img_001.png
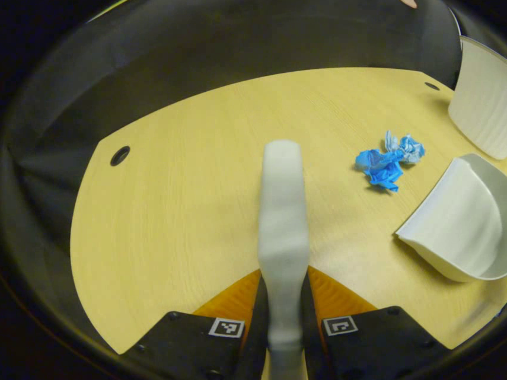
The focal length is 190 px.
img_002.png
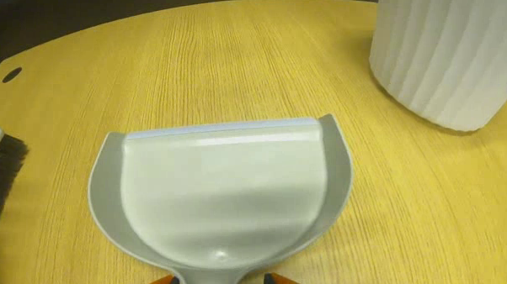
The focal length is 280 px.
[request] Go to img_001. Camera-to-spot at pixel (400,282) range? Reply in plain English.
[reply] Roughly 124 mm.
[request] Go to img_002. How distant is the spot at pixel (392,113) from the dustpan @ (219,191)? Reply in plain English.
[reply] They're about 205 mm apart.
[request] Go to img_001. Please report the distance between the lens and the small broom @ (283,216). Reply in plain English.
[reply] The camera is 136 mm from the small broom @ (283,216).
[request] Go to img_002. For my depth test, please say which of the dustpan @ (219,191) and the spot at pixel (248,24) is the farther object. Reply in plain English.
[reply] My answer is the spot at pixel (248,24).
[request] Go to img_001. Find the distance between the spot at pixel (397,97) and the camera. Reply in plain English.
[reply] Somewhere near 279 mm.
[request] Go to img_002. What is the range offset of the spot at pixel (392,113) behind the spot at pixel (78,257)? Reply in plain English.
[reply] About 103 mm further away.
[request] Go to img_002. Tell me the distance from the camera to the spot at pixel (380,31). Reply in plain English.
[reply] That's 243 mm.
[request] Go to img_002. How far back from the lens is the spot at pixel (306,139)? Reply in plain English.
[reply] The depth is 226 mm.
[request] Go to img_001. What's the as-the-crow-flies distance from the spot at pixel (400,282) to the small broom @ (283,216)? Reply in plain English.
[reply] About 148 mm.
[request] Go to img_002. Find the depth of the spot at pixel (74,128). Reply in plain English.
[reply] It's about 248 mm away.
